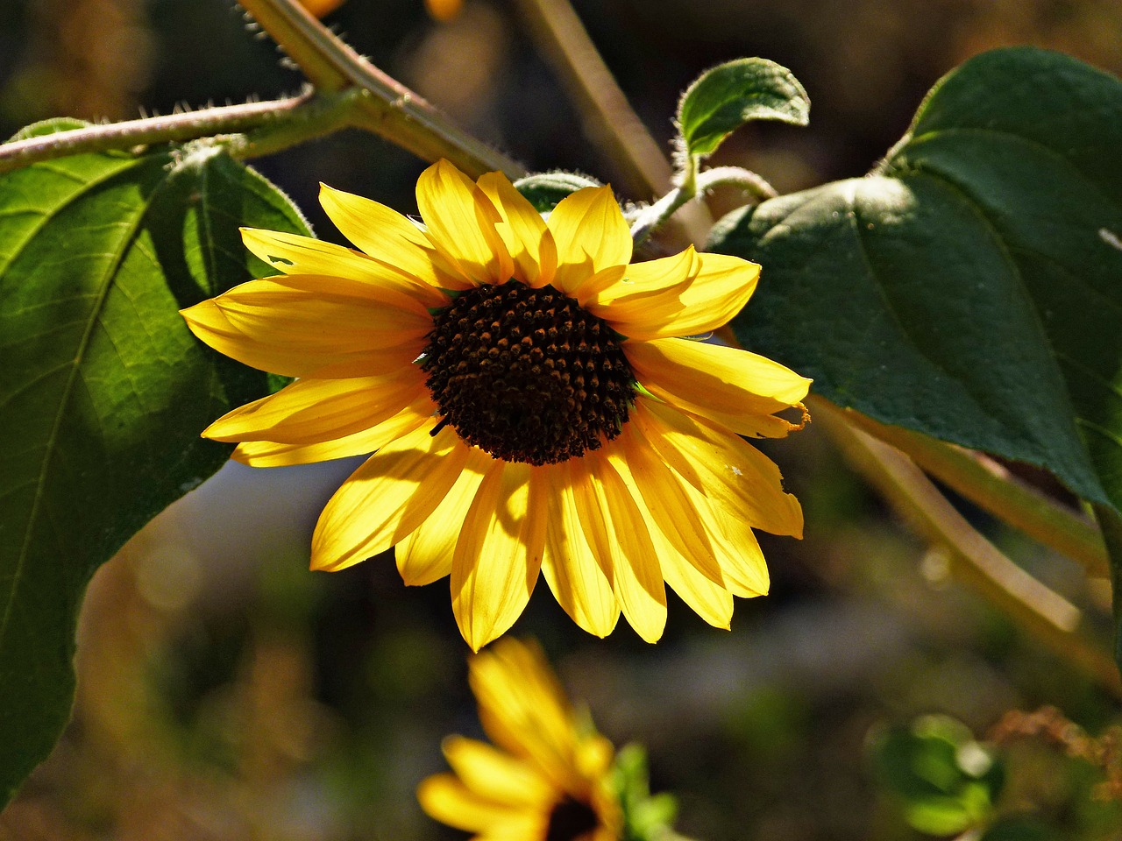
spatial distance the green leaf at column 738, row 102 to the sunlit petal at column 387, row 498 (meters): 0.077
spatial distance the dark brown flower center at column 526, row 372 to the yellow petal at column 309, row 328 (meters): 0.034
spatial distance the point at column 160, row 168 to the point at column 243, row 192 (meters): 0.014
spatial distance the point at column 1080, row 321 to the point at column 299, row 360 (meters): 0.110
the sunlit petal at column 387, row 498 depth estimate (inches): 9.7
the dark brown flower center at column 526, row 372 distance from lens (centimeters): 25.0
